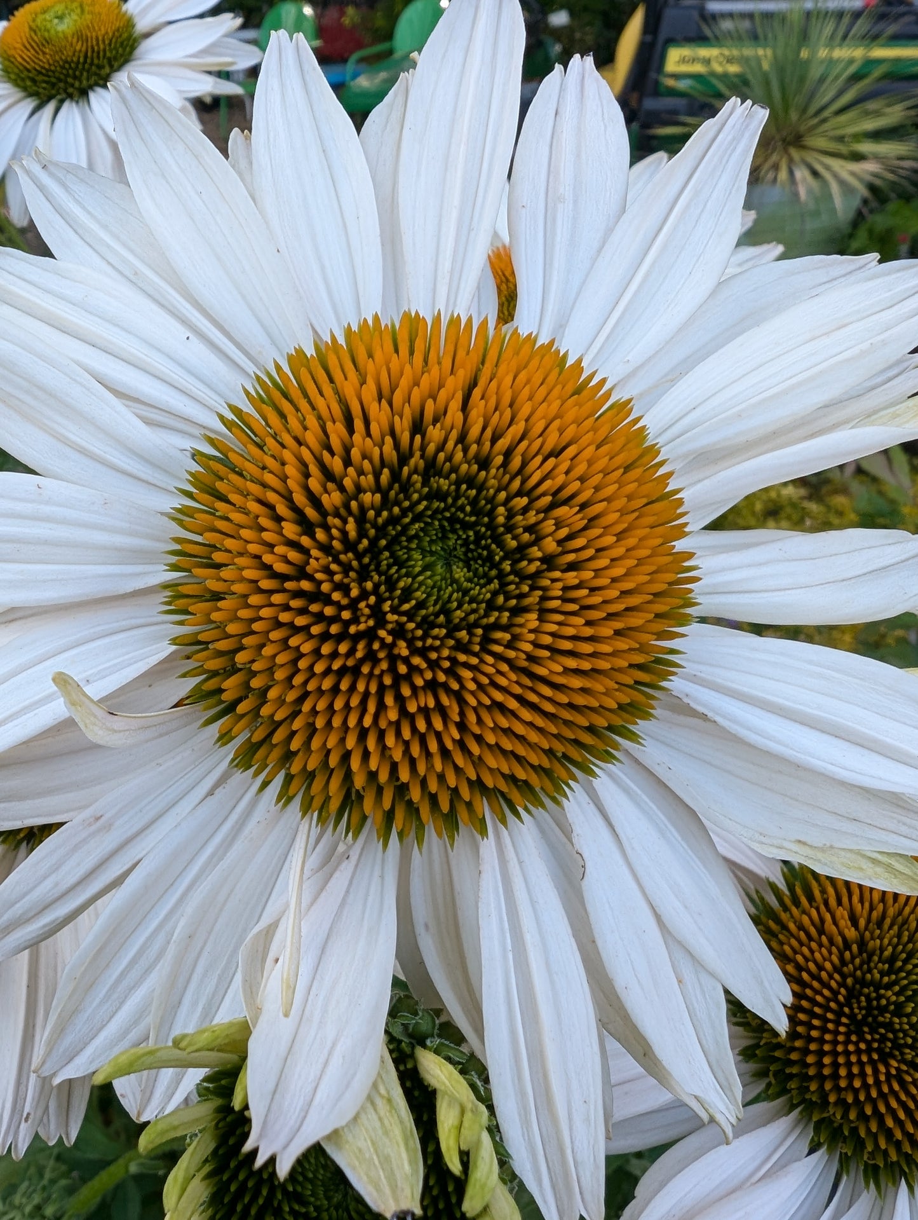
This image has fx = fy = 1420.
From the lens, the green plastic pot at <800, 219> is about 3.63 m away.
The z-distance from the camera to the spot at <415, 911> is 1.48 m.
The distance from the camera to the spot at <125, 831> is 1.39 m.
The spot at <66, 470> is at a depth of 1.41 m.
